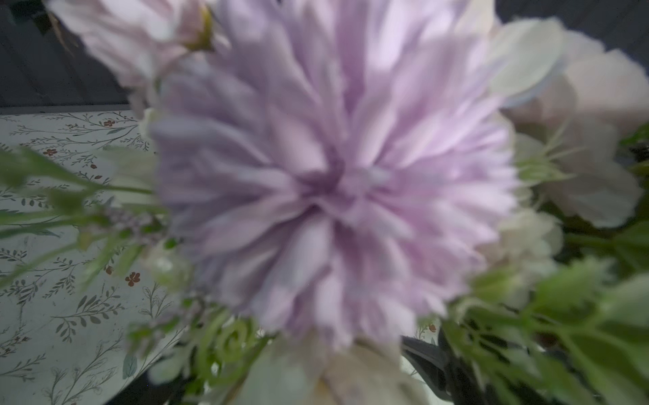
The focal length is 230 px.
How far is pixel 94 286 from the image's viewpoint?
0.939 ft

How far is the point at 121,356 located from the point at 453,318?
0.353m

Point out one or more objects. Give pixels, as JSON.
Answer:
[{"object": "blurred lilac puff", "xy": [330, 183]}]

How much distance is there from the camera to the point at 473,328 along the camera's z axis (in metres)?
0.081

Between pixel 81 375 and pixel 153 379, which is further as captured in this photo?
pixel 81 375

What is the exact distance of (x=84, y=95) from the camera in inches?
17.37

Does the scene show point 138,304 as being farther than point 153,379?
Yes

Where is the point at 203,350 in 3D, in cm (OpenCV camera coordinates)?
(-4.0, 4.5, 7.4)

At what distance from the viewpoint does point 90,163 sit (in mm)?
371

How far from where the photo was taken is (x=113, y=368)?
252 millimetres

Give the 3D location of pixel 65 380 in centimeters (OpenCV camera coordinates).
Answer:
(-27.3, 17.4, 23.8)

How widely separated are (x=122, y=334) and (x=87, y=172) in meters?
0.253

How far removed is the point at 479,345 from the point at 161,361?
4.07 inches

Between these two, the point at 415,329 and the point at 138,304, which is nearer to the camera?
the point at 415,329

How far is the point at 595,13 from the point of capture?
1.538ft

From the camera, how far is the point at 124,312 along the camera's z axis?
0.920 ft

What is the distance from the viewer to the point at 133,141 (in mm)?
414
